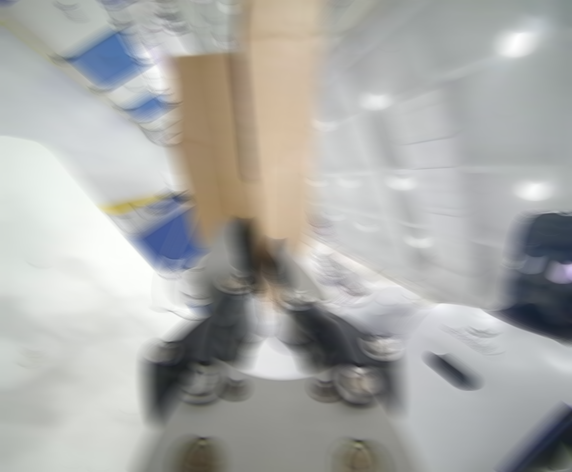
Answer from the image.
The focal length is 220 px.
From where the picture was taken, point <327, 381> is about 0.06 m away.
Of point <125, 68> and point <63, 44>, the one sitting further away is point <125, 68>.
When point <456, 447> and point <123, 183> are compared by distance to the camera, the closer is point <456, 447>.
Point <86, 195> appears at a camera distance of 0.48 m.
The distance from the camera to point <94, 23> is 2.45 m.
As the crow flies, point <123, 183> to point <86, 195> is 2.72 m.
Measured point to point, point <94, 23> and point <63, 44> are 0.49 m apart.
